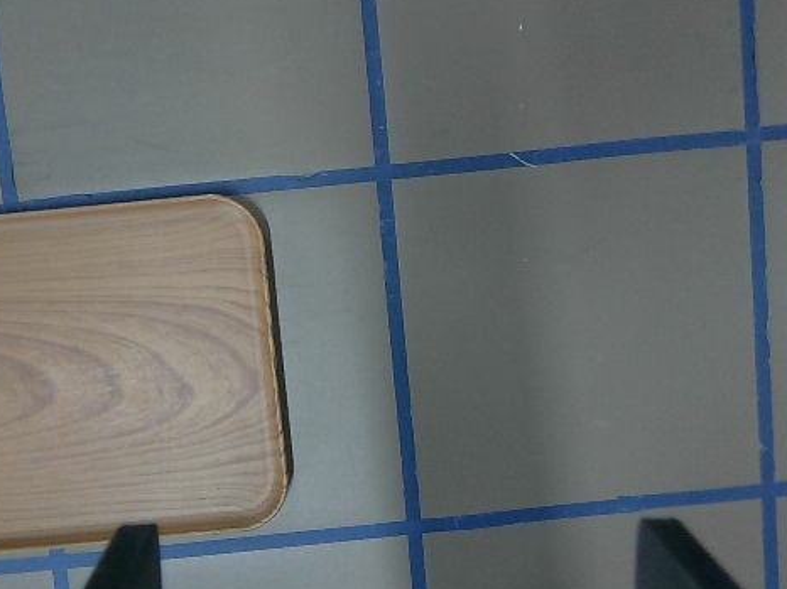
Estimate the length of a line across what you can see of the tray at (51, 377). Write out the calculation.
Actual size ≈ 22.5 cm
Opposite edges: (22, 213), (52, 544)
Size in pixels = √((52 − 22)² + (544 − 213)²) = 332 px
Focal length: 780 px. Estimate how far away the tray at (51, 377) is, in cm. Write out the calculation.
Depth = focal length × actual size / size in pixels = 780 × 22.5 / 332 = 52.9 cm
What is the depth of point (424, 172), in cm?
51.1
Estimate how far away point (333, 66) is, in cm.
50.4
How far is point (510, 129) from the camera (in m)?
0.508
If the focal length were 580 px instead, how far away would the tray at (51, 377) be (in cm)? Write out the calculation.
Depth = focal length × actual size / size in pixels = 580 × 22.5 / 332 = 39.3 cm
